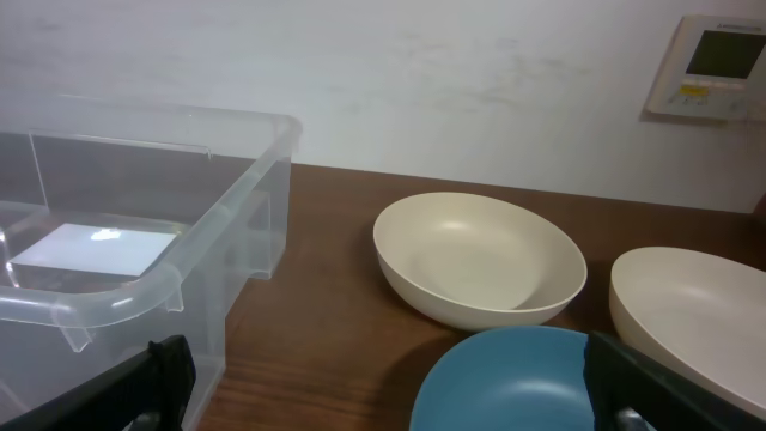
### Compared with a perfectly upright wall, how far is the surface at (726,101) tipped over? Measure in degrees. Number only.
1

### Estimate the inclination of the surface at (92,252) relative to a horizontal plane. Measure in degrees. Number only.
0

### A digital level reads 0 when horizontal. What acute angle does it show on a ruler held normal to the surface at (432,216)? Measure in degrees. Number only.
32

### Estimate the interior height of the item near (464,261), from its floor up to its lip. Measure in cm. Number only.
5

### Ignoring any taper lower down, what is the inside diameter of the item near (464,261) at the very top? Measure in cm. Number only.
19

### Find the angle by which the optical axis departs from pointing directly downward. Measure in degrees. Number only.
60

